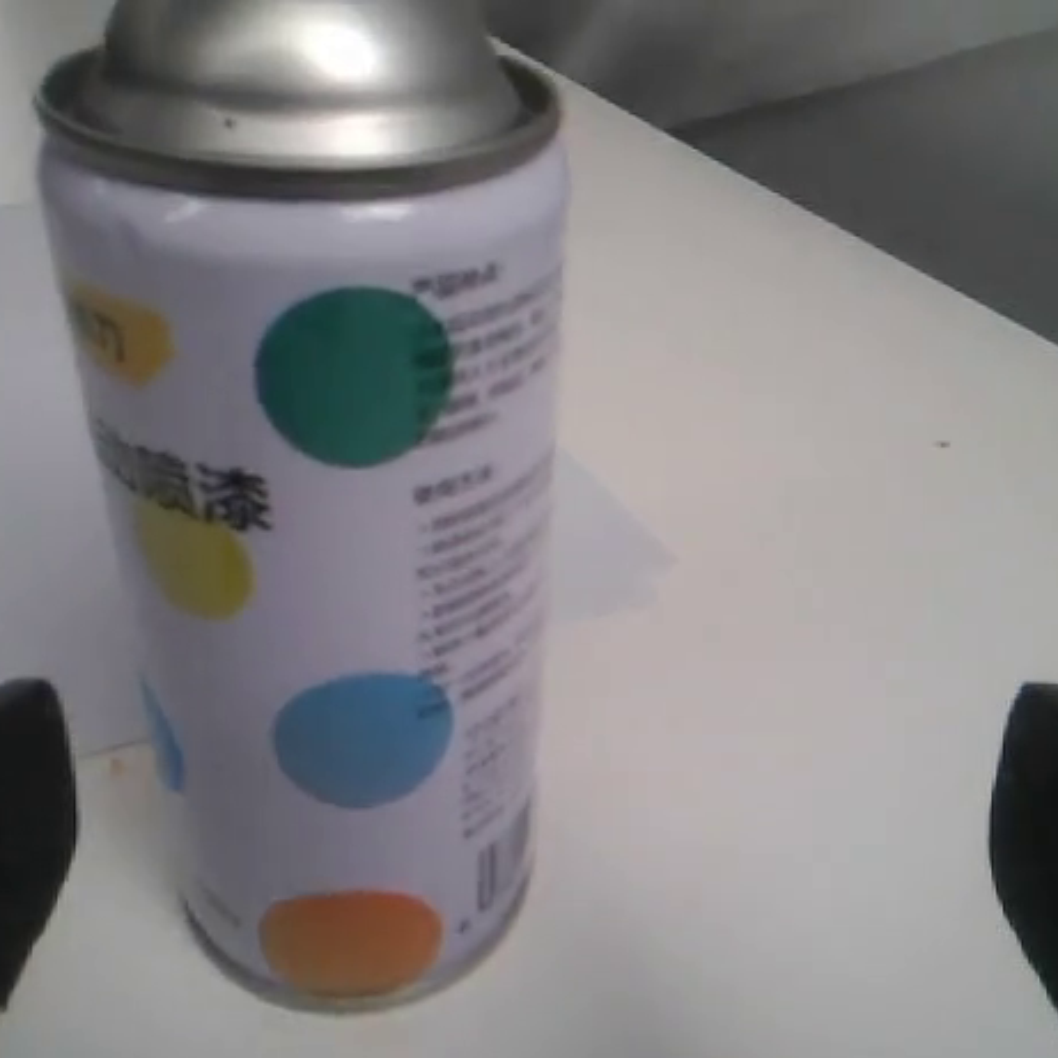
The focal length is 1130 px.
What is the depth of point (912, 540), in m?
0.290
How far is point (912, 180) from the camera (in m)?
0.558
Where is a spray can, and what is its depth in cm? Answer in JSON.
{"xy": [306, 196], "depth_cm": 10.8}
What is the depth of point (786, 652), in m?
0.251
